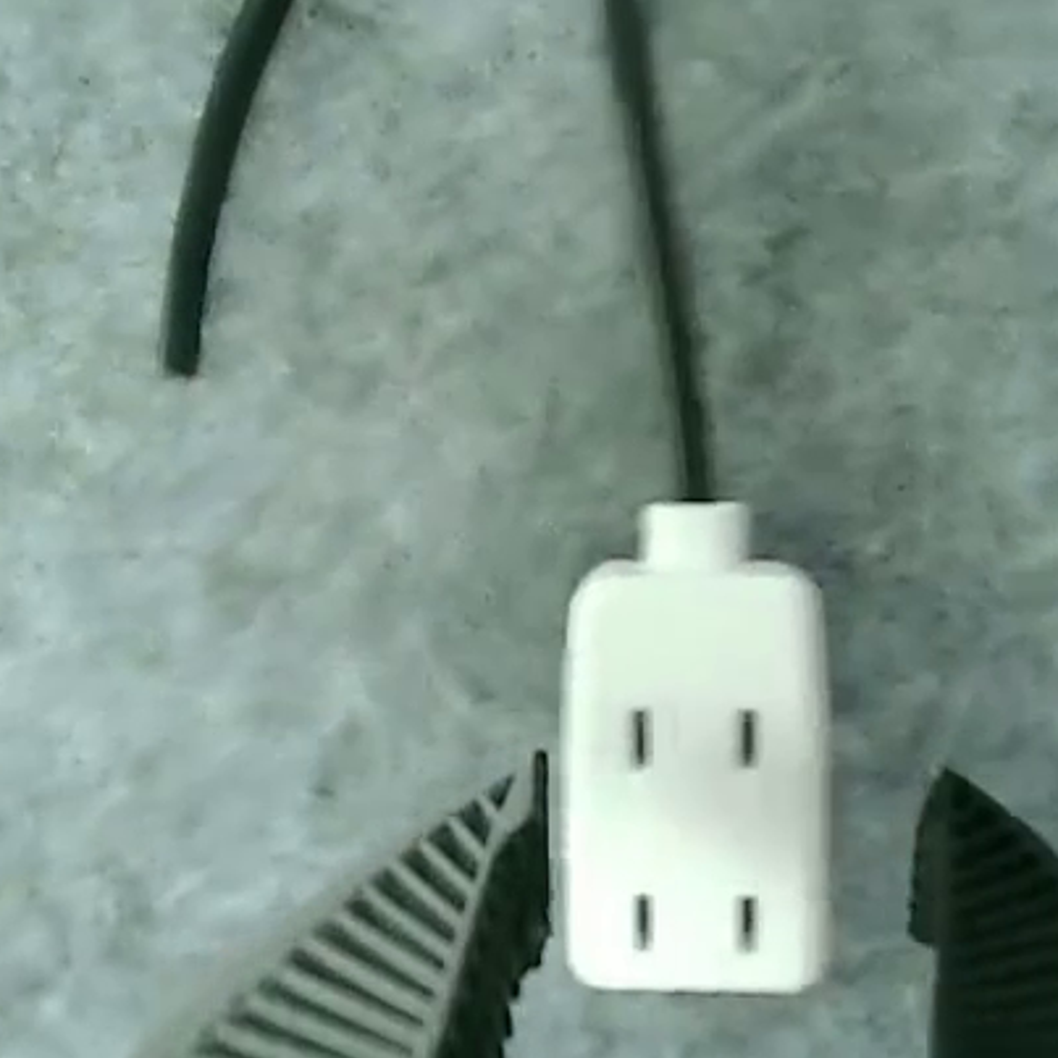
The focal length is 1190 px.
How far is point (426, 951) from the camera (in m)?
0.093
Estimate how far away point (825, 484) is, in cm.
13.7
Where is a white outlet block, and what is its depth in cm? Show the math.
Pixel: (697, 778)
Edges: (691, 990), (697, 501)
Apparent size = sqrt((697 - 691)**2 + (990 - 501)**2) = 489 px
Real size ~ 5.1 cm
Distance from the camera = focal length * real size / apparent size = 1190 * 5.1 / 489 = 12.4 cm
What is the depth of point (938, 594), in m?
0.137
